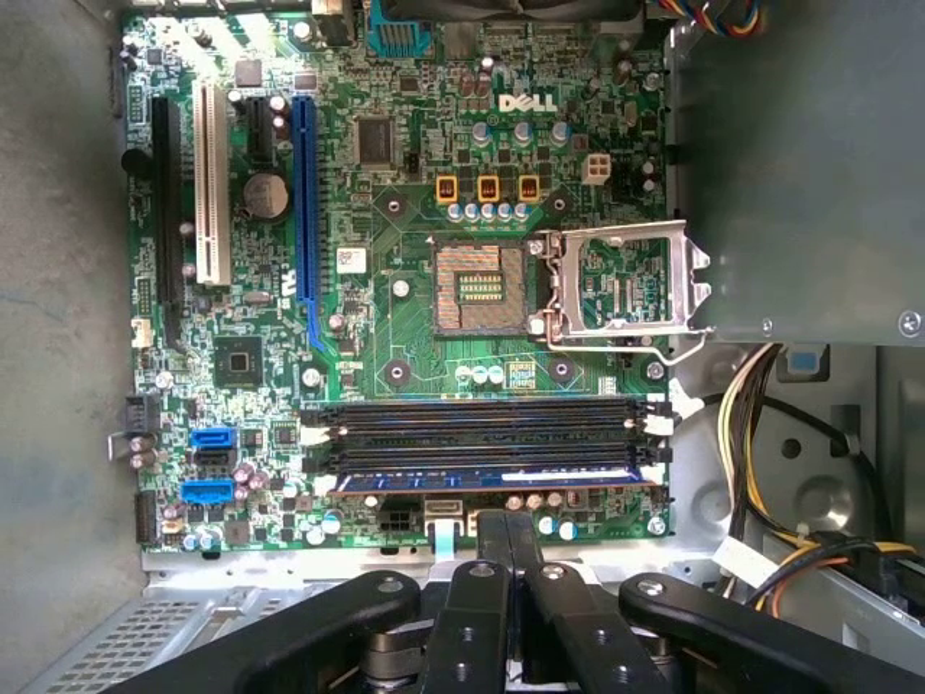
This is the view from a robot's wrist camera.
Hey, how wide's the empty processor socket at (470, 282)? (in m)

About 0.041 m, judging by the image.

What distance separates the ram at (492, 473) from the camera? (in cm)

It's roughly 24.7 cm from the lens.

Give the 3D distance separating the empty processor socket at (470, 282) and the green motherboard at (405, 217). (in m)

About 0.042 m, straight-line.

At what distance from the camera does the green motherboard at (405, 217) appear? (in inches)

I'd estimate 10.2 in.

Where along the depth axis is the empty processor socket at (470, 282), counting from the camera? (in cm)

That's 25.9 cm.

